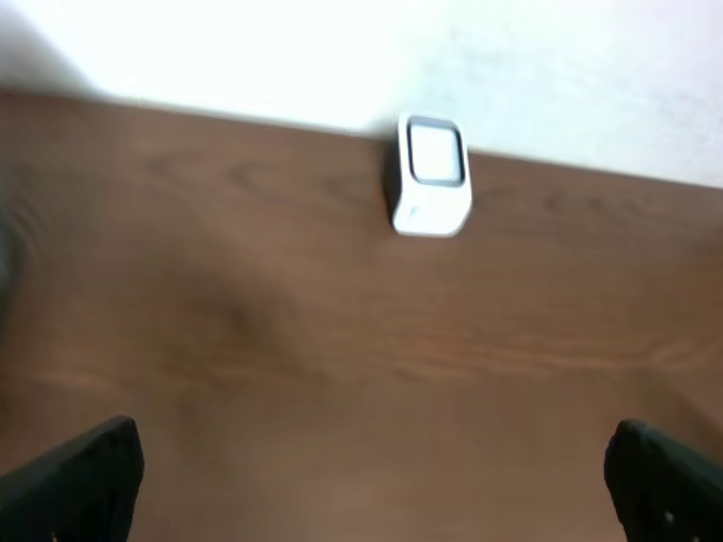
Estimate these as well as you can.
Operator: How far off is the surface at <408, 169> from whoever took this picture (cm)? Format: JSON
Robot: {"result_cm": 54.5}
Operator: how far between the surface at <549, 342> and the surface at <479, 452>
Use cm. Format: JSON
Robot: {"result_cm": 16.8}
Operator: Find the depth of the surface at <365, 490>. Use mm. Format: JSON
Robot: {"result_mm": 410}
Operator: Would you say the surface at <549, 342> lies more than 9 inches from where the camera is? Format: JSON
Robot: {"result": true}
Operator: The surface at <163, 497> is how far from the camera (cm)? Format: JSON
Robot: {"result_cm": 36.5}
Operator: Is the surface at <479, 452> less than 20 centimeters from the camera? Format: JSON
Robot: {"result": false}
